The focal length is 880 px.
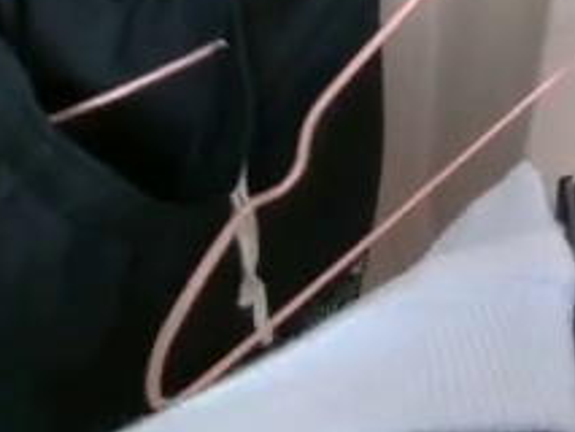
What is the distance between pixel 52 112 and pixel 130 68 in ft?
0.164

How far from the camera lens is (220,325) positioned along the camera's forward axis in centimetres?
64.9

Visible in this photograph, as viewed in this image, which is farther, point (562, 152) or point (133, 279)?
point (562, 152)

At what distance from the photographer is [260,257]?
2.126 ft

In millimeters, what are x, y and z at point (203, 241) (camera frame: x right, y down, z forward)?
(-47, 16, 557)

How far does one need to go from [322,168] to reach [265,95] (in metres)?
0.116

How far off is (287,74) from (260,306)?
0.638 ft

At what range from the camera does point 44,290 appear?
1.626ft

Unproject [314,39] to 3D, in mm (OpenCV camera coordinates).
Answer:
(20, -112, 569)

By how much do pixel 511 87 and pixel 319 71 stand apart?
237mm

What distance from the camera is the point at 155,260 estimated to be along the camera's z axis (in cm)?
52.7

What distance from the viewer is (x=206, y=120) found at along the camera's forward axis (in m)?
0.553

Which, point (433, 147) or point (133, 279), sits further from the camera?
point (433, 147)

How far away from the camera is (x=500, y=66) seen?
74.4cm

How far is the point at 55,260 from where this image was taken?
49.5 cm

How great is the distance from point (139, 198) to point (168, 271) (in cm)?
6.8

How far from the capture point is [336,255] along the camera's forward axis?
751 mm

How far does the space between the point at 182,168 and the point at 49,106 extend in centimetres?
8.0

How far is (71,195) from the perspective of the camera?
48.6 cm

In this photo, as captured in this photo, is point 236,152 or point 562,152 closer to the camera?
point 236,152

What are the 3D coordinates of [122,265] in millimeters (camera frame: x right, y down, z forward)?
(-87, 28, 515)
